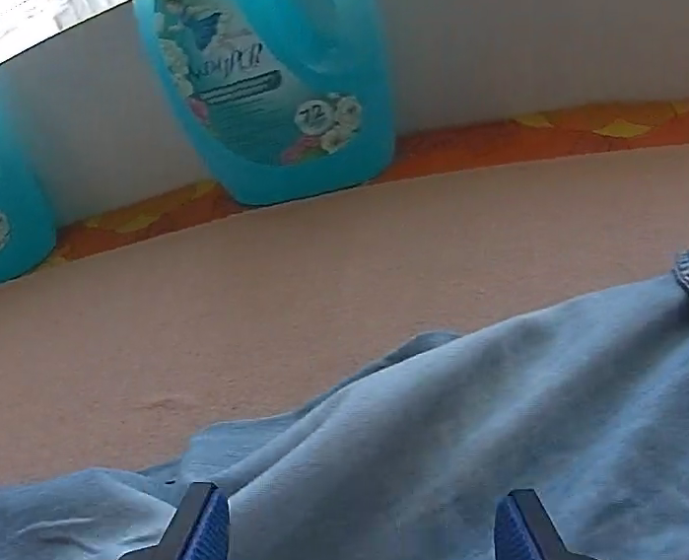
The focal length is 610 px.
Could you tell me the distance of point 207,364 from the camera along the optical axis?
1.108 feet

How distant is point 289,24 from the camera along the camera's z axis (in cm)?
38.0

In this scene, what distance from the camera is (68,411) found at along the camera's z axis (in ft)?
1.123

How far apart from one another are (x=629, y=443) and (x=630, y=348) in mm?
42

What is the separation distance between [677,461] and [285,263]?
10.53 inches

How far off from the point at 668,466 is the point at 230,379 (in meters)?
0.225

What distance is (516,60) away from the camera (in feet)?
1.458

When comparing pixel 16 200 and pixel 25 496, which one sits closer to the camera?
pixel 25 496

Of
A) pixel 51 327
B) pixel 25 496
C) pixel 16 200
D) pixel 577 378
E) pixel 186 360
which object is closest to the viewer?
pixel 577 378

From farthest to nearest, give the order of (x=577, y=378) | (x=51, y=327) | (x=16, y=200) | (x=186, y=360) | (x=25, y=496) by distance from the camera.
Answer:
(x=16, y=200), (x=51, y=327), (x=186, y=360), (x=25, y=496), (x=577, y=378)

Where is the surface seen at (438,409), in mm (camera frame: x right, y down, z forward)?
(37, 50, 232)

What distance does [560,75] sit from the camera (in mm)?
447

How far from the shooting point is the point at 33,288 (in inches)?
19.12

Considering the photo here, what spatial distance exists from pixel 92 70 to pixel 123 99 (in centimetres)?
3.9

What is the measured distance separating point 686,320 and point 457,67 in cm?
29.8

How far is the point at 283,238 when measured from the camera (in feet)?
1.369

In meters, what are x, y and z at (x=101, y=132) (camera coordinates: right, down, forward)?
(-0.218, -0.136, 0.506)

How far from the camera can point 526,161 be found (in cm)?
41.4

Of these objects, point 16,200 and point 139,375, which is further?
point 16,200

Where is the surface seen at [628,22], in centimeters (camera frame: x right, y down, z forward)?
(21.7, -20.6, 40.7)

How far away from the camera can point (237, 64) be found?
38.9cm

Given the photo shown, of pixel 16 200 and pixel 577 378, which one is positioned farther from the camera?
pixel 16 200

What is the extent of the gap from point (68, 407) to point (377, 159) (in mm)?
277
